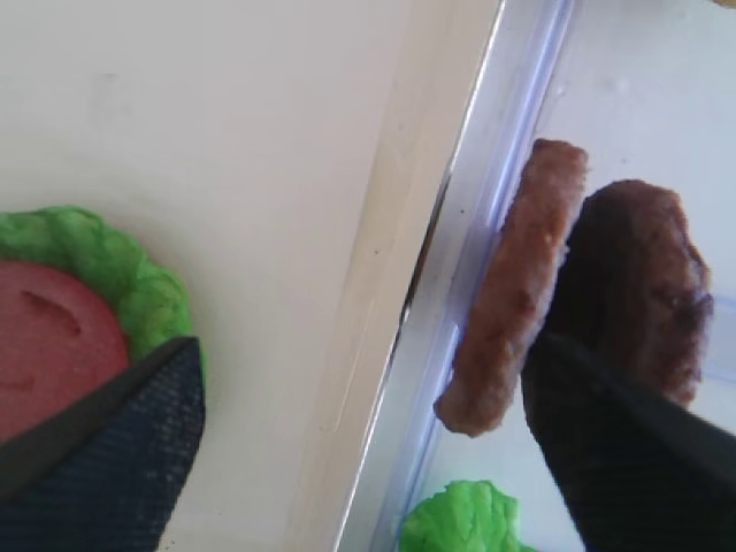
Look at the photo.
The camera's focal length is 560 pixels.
The axial distance from the jaws to the patty at (514, 296) is 0.013 m.
To be in line with the patty at (514, 296), the fingertips should slide 0.034 m right.
The vertical component of the patty at (514, 296)'s offset from the gripper axis, in the wrist image, is 0.012 m up.
